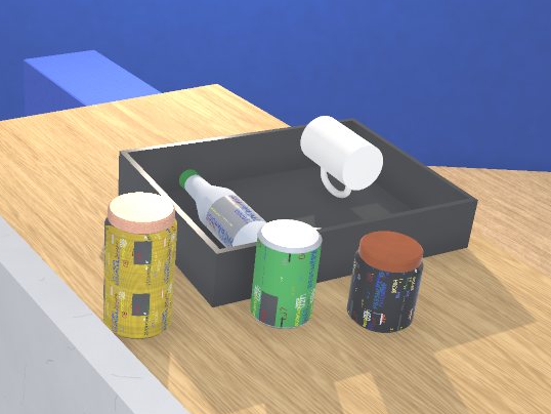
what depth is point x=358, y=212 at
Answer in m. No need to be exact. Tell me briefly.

Point x=358, y=212 appears at a camera distance of 1.4 meters.

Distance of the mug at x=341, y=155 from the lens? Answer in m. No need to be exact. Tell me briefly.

Along the camera's viewing axis, the mug at x=341, y=155 is 1.3 meters out.

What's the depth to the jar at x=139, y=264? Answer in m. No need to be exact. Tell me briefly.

From where the picture was taken, the jar at x=139, y=264 is about 1.0 meters away.

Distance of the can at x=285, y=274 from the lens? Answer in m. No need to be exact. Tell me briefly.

From where the picture was taken, the can at x=285, y=274 is about 1.1 meters away.

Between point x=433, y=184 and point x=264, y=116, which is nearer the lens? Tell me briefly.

Of point x=264, y=116 and point x=433, y=184, the one in front from the camera's view is point x=433, y=184.

